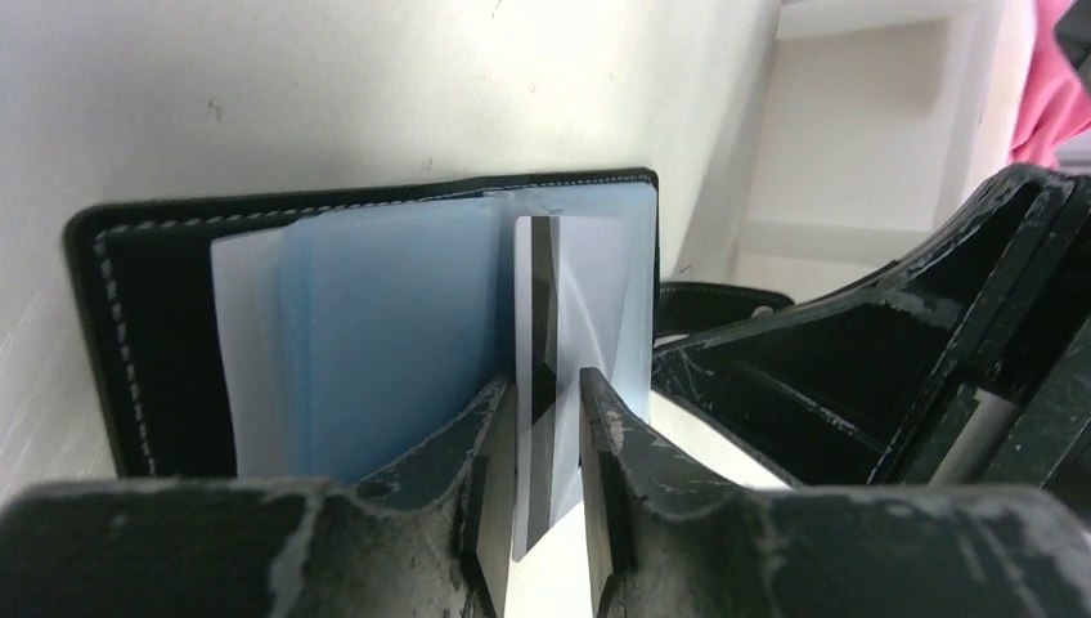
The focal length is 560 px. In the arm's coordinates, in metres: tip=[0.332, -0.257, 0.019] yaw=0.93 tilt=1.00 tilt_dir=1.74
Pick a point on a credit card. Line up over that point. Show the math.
Credit card: at (534, 323)
Where the gripper would land: (546, 380)
Gap right in the image: about -0.007 m
Gap up in the image: about 0.017 m
Image right, in the arm's axes = (cos(yaw), sin(yaw)) = (cos(0.93), sin(0.93)) = (0.598, 0.802)
Image up, in the arm's axes = (-sin(yaw), cos(yaw)) = (-0.802, 0.598)
Move = gap right * image right + gap up * image up = -0.007 * (0.598, 0.802) + 0.017 * (-0.802, 0.598) = (-0.018, 0.005) m
Target = tip + move = (0.332, -0.257) + (-0.018, 0.005) = (0.314, -0.252) m
Length of the move = sqrt((-0.018)^2 + 0.005^2) = 0.019 m
Lined up before the move (within 0.02 m)? 0.019 < 0.02, so yes
